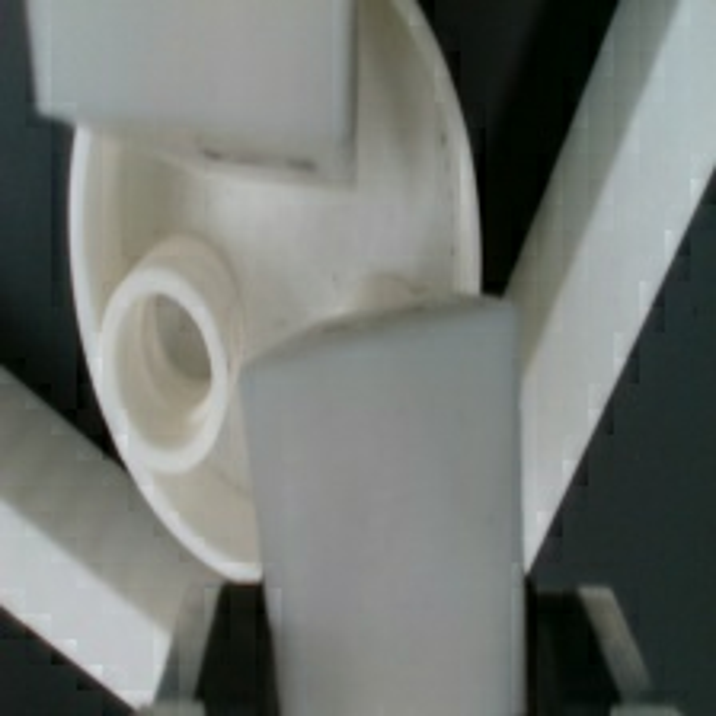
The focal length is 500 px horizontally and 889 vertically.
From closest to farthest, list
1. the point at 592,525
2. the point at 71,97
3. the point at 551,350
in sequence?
the point at 71,97 → the point at 551,350 → the point at 592,525

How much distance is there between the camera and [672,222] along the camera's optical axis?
0.393 feet

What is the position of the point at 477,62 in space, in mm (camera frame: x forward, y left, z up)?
(143, -32, 46)

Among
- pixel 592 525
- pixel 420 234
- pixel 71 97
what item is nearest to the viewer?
pixel 71 97

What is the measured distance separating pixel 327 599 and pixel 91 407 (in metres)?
0.127

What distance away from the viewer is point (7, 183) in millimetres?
155

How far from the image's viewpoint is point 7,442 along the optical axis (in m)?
0.153

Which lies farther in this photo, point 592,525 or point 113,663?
point 592,525

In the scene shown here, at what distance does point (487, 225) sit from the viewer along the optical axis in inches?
6.00

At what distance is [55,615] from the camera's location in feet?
0.491

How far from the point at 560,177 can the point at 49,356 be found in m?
0.163

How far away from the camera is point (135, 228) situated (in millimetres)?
147

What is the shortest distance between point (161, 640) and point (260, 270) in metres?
0.069

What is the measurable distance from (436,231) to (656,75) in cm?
5.8

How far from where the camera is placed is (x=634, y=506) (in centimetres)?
17.1

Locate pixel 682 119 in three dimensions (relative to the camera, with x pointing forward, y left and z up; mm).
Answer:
(115, -72, 30)

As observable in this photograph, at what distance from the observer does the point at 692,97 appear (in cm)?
11.4

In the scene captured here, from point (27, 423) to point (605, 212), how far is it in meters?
0.172

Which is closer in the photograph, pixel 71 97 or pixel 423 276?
pixel 71 97

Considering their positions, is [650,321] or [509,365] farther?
[650,321]

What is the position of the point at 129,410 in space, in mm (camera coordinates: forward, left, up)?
(141, 65, -9)

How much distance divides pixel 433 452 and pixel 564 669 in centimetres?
2.7

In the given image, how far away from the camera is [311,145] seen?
6.5cm
